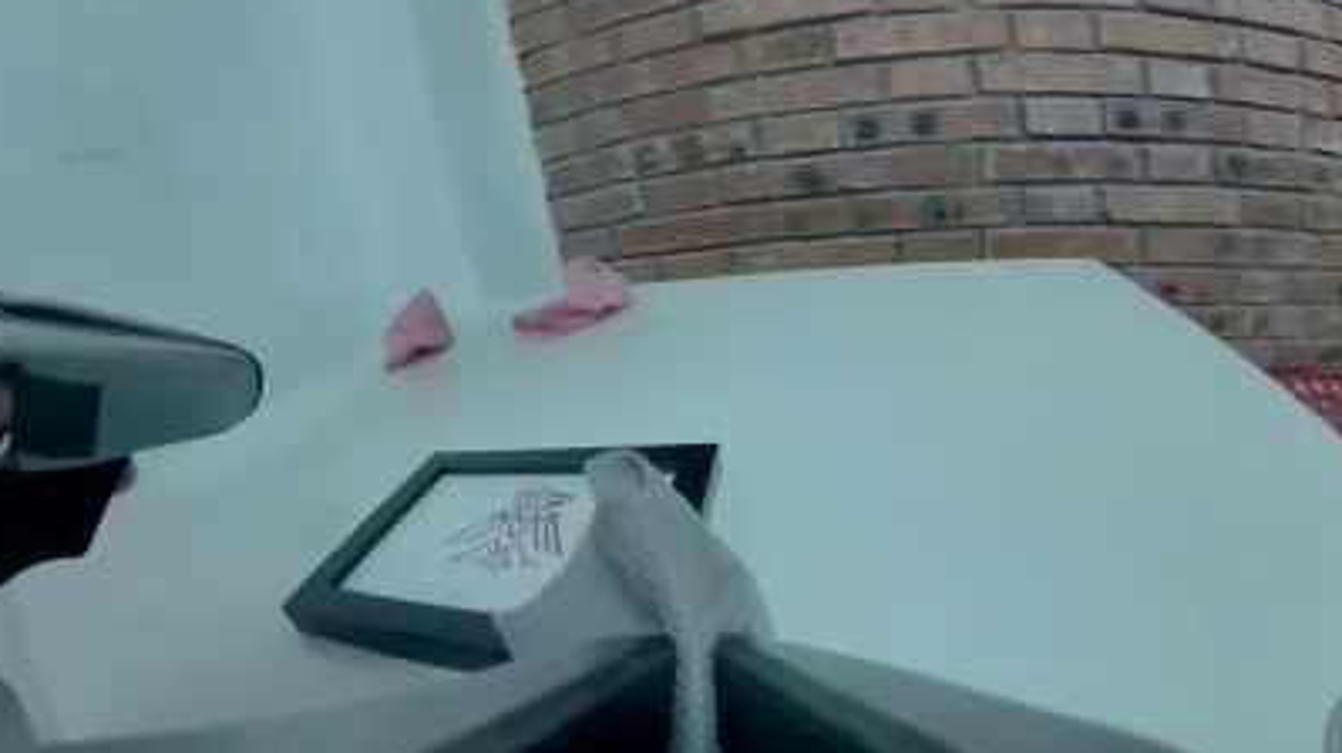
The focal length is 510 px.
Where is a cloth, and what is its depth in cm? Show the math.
Pixel: (597, 290)
Opposite edges: (514, 327), (619, 275)
Span in the image = √((619 − 514)² + (327 − 275)²) = 117 px
Actual span ≈ 12.1 cm
Depth = focal length × actual span / span in the image = 510 × 12.1 / 117 = 52.7 cm
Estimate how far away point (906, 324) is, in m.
0.335
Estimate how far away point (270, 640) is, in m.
0.149
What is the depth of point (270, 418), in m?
0.392
